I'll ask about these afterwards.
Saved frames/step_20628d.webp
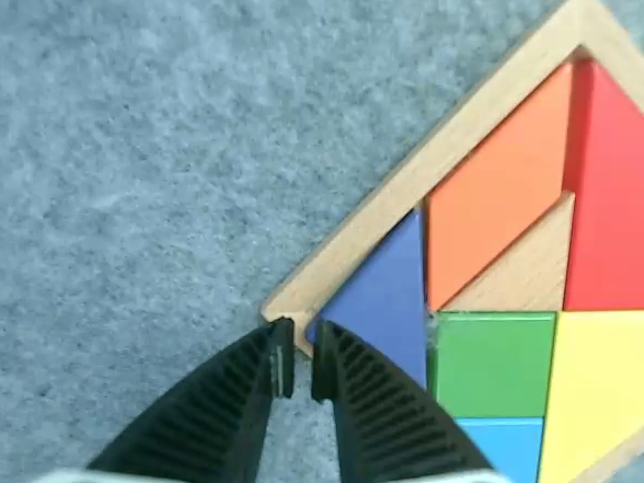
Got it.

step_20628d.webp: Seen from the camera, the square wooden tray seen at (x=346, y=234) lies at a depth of 13.8 centimeters.
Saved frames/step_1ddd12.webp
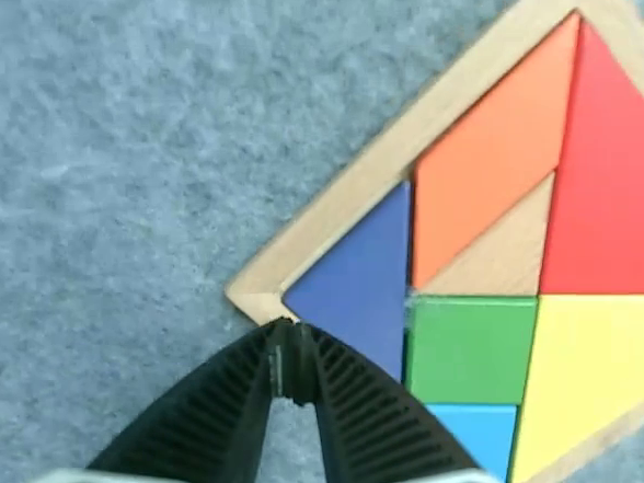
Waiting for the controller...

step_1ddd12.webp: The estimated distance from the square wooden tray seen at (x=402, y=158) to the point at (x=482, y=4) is 4.0 centimeters.
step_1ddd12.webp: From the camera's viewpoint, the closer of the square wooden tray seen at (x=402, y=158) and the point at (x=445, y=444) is the point at (x=445, y=444).
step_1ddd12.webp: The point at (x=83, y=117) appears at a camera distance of 12.9 centimeters.
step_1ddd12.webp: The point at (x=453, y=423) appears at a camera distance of 15.1 centimeters.
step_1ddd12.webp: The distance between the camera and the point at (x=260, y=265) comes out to 13.7 centimeters.
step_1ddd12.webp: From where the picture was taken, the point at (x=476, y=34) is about 11.8 centimeters away.
